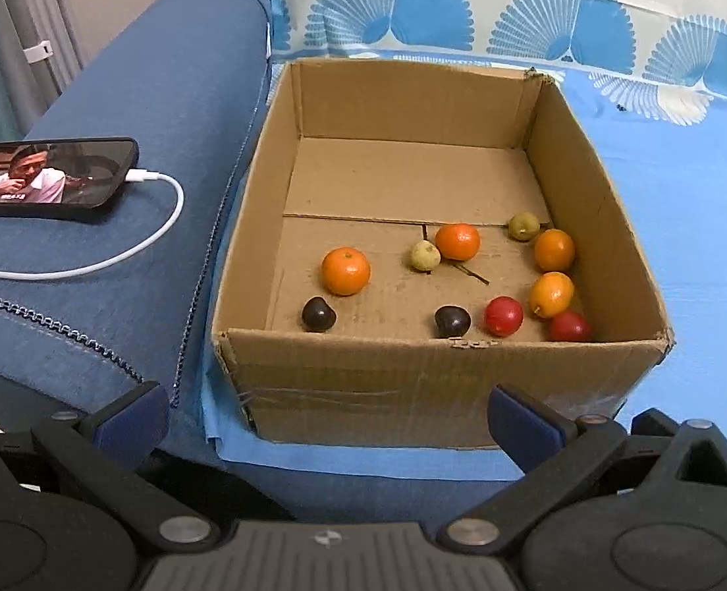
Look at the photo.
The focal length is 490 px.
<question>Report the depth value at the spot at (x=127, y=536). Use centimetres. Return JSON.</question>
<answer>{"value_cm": 5.5}</answer>
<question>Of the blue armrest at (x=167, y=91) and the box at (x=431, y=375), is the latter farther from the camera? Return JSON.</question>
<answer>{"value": false}</answer>
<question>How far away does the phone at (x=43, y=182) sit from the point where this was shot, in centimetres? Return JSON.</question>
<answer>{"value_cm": 27.6}</answer>
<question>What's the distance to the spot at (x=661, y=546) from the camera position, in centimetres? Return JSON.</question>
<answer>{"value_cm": 5.3}</answer>
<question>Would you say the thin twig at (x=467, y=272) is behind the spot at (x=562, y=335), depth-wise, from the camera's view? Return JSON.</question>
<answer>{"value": true}</answer>
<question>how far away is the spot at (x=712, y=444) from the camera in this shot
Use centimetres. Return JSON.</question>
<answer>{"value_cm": 7.8}</answer>
